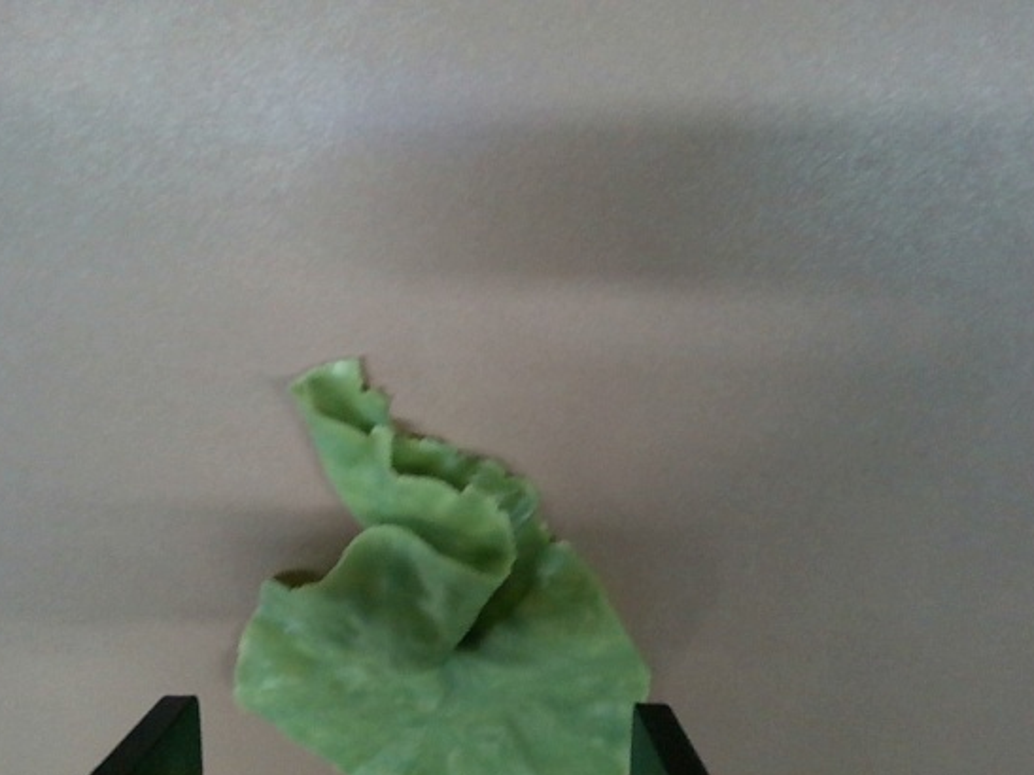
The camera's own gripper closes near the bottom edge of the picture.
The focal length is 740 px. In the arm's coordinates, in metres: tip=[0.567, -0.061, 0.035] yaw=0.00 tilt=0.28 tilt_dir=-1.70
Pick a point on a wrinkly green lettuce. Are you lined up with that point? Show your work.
Wrinkly green lettuce: pixel (460, 666)
Going straight down, the gripper lands at: (427, 659)
Offset right in the image ≈ 0.008 m
Offset up in the image ≈ -0.005 m
Image right, in the arm's axes = (cos(yaw), sin(yaw)) = (cos(0.00), sin(0.00)) = (1.000, 0.000)
Image up, in the arm's axes = (-sin(yaw), cos(yaw)) = (0.000, 1.000)
Move = offset right · image right + offset up · image up = 0.008 · (1.000, 0.000) + (-0.005) · (0.000, 1.000) = (0.008, -0.005) m
New position = tip + move = (0.567, -0.061) + (0.008, -0.005) = (0.575, -0.066) m
Distance to move = √(0.008² + (-0.005)²) = 0.009 m
Lined up (within 0.02 m)? 0.009 < 0.02, so yes
